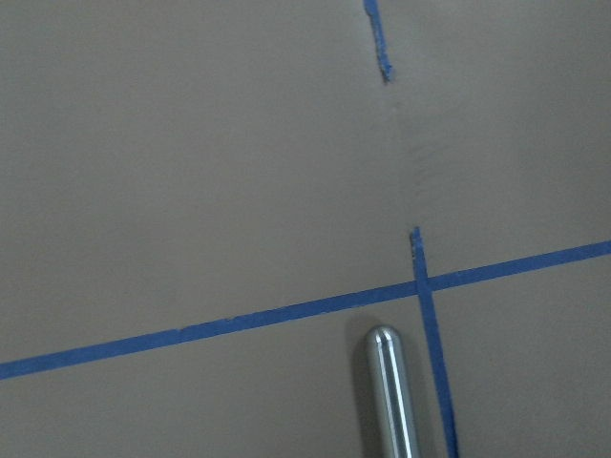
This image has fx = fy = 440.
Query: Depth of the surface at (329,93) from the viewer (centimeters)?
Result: 31.3 cm
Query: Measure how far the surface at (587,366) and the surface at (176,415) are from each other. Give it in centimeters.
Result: 28.7 cm
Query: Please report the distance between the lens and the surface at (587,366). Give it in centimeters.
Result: 31.6 cm
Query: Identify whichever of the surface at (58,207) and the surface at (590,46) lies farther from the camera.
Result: the surface at (590,46)
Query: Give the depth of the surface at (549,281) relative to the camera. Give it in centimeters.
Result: 31.8 cm
